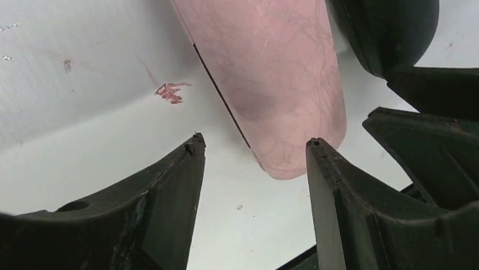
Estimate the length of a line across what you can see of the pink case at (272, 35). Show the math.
Actual size ≈ 6.1 cm
Edges: (207, 66), (326, 10)
Size in the image = √((326 − 207)² + (66 − 10)²) = 132 px
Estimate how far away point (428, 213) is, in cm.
4.0
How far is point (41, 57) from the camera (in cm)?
13.6
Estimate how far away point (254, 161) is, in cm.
23.4
